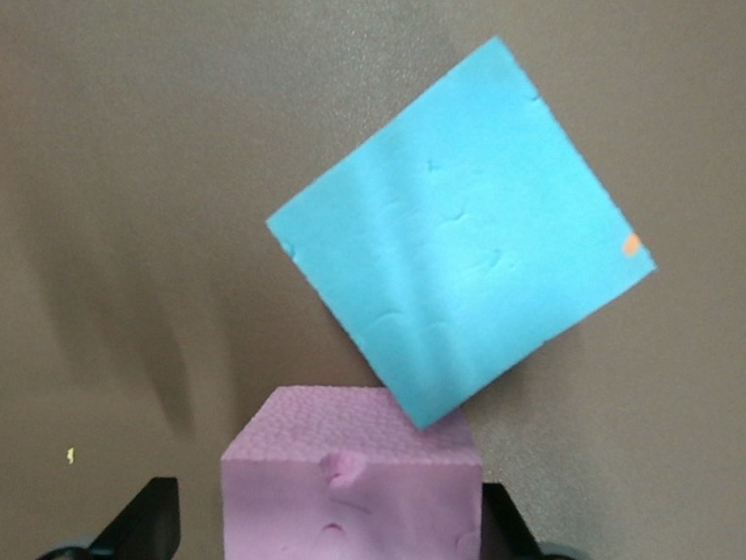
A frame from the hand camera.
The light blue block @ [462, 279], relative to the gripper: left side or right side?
Hmm, right.
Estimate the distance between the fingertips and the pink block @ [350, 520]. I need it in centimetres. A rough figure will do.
Around 6 centimetres, I'd say.
